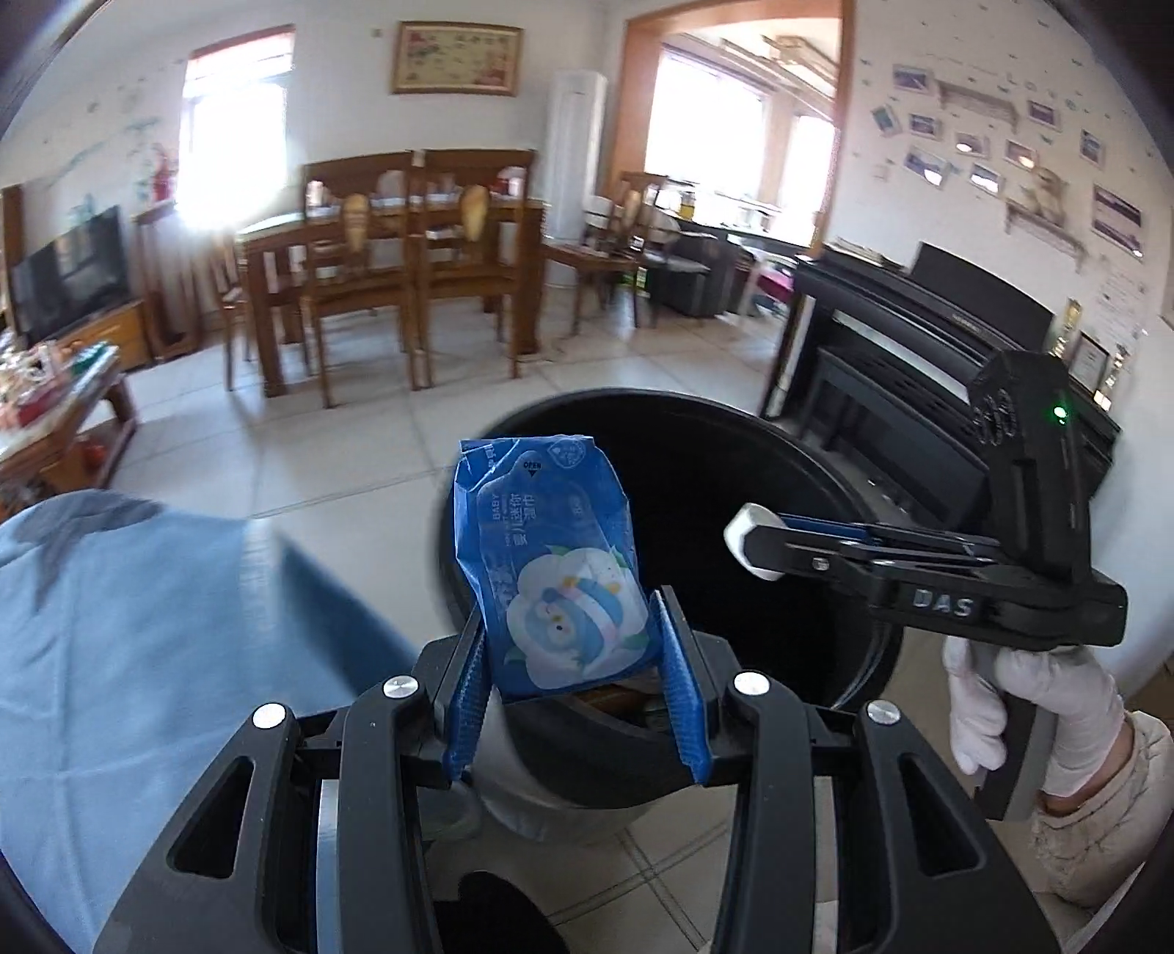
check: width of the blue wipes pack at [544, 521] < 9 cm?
Yep
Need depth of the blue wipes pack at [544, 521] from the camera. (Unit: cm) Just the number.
11.6
